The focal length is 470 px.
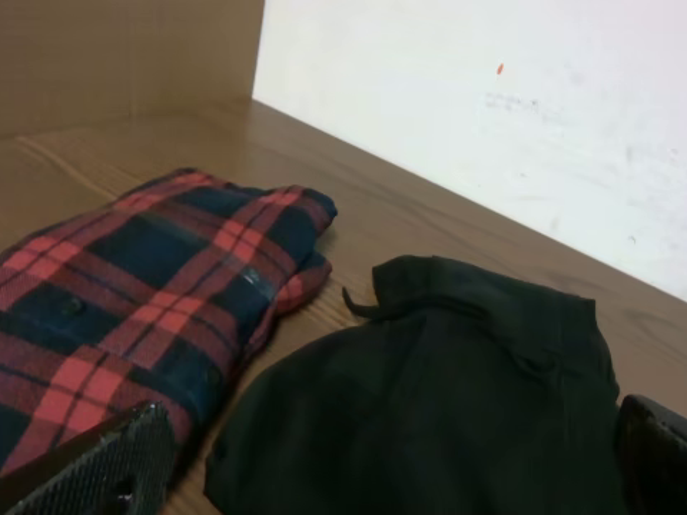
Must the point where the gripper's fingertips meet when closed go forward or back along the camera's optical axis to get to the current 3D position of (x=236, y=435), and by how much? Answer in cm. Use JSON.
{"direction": "forward", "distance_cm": 14.4}

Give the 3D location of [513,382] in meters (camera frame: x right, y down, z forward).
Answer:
(0.107, 0.079, 0.284)

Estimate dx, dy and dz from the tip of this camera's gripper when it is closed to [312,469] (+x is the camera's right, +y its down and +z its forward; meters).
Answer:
(-0.021, 0.066, 0.125)

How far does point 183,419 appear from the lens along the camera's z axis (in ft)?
0.738

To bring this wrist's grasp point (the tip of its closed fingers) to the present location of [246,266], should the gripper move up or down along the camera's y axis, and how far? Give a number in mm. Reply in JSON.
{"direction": "up", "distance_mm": 28}

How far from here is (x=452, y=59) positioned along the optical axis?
57.5cm

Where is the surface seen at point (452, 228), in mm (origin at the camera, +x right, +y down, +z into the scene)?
(129, -35, 539)

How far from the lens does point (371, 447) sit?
0.746ft

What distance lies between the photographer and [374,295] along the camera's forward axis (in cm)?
40.1

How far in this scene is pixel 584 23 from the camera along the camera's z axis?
49.0 cm

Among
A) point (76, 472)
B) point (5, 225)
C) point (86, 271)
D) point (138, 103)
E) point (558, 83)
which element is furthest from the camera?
point (138, 103)

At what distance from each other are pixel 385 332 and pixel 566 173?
386mm

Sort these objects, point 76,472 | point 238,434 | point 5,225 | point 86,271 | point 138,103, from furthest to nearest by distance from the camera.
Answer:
point 138,103
point 5,225
point 86,271
point 238,434
point 76,472

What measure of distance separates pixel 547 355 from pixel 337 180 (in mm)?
336

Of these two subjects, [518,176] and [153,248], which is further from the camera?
[518,176]

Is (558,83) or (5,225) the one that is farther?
(558,83)

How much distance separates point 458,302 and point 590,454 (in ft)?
0.414

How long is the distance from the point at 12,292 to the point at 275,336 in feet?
0.497

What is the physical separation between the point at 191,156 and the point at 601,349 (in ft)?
1.492

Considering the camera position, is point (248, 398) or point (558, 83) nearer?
point (248, 398)

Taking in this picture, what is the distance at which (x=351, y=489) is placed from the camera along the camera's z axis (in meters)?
0.210

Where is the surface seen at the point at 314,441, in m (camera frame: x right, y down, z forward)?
(-0.014, 0.092, 0.233)

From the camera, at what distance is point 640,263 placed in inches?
21.59

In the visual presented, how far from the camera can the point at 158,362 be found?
0.233 meters

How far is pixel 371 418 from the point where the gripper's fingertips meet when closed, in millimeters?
156

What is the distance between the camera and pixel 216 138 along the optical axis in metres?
0.593

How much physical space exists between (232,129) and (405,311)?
407 mm
